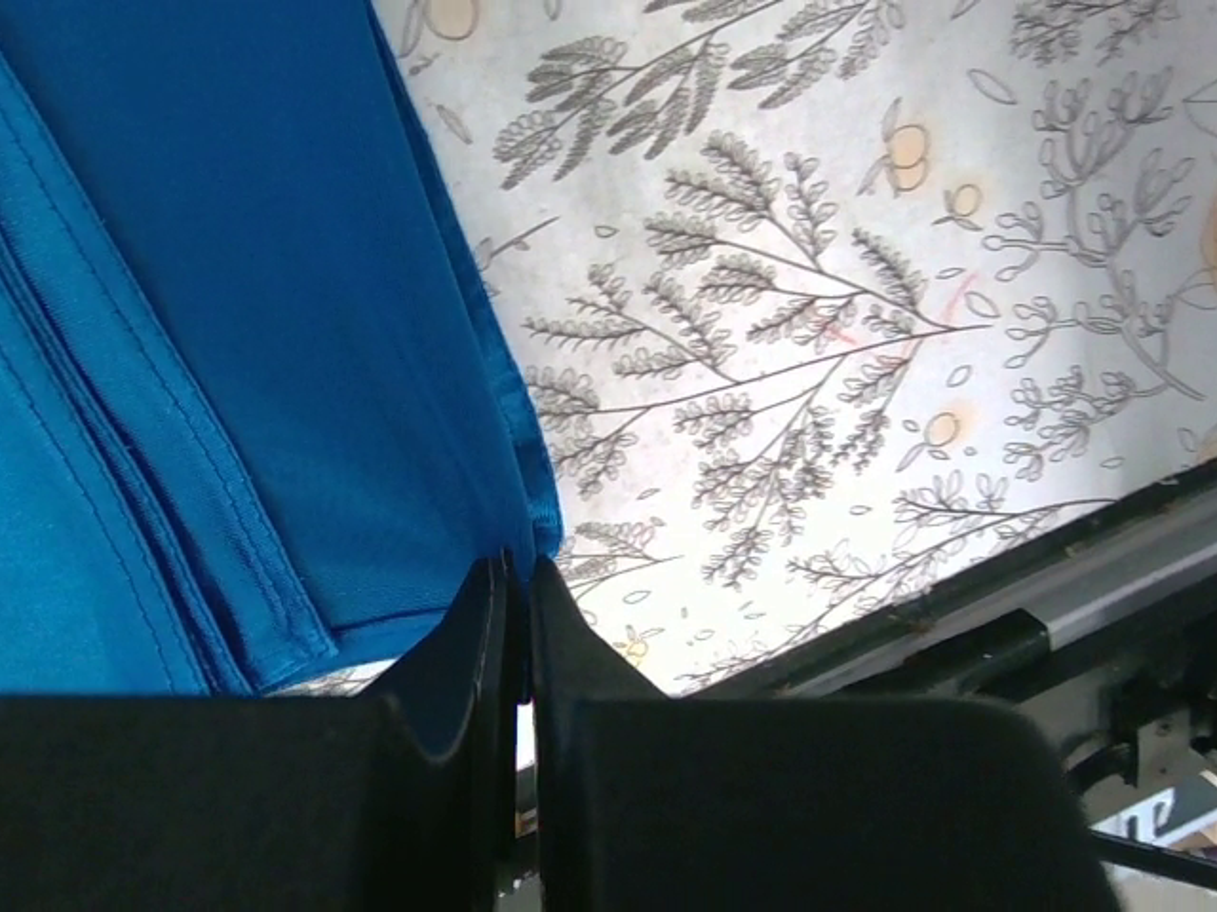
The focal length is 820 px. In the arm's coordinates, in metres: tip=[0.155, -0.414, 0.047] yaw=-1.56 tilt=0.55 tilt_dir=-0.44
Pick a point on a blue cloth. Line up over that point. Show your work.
Blue cloth: pixel (134, 455)
Spot straight below the gripper: (501, 531)
Offset right in the picture ≈ -0.068 m
Offset up in the picture ≈ 0.016 m
Picture right, in the arm's axes = (cos(yaw), sin(yaw)) = (cos(-1.56), sin(-1.56)) = (0.011, -1.000)
Picture up, in the arm's axes = (-sin(yaw), cos(yaw)) = (1.000, 0.011)
Move = offset right × picture right + offset up × picture up = -0.068 × (0.011, -1.000) + 0.016 × (1.000, 0.011) = (0.015, 0.068) m
Target = tip + move = (0.155, -0.414) + (0.015, 0.068) = (0.170, -0.346) m
Length of the move = √(0.015² + 0.068²) = 0.070 m
Lined up before the move (within 0.02 m)? 0.070 ≥ 0.02, so no
